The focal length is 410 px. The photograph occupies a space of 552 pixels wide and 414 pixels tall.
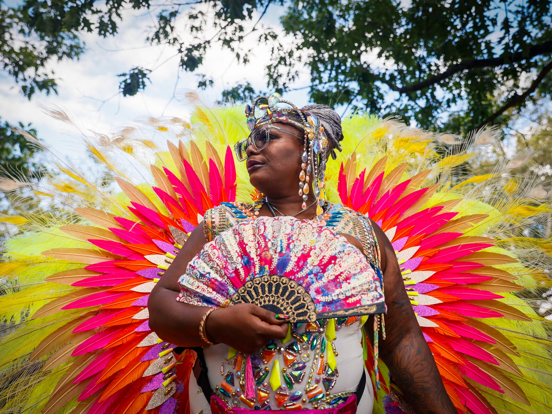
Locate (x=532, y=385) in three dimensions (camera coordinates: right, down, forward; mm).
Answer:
(1503, 1047, 2339)

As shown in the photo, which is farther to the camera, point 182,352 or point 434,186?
point 434,186

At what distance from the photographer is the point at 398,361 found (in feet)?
6.38

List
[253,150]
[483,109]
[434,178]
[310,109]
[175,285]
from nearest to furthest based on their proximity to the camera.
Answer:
[175,285], [253,150], [310,109], [434,178], [483,109]

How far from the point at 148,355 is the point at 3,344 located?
33.9 inches

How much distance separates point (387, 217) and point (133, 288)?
66.6 inches

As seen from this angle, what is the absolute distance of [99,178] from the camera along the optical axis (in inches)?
112

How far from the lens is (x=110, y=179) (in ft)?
9.43

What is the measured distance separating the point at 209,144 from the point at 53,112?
1.04m

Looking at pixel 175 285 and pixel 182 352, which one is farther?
pixel 182 352

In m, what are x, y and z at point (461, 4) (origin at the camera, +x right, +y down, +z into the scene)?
(2.19, -2.40, 4.74)

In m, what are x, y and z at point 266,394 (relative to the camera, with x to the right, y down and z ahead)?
(-0.04, 0.77, 1.66)

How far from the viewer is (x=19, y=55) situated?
5.71 m

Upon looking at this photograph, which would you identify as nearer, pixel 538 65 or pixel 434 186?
pixel 434 186

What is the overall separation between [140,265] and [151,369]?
0.60 m

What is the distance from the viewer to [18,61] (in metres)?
5.73

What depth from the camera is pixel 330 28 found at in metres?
5.43

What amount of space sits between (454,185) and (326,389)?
2.24m

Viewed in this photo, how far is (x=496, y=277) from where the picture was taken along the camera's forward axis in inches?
97.5

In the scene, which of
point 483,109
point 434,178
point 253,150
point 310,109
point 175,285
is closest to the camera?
point 175,285

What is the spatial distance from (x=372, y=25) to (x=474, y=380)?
4.68m

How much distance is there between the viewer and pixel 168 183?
2.81 metres

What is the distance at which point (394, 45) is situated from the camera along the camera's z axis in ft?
18.1
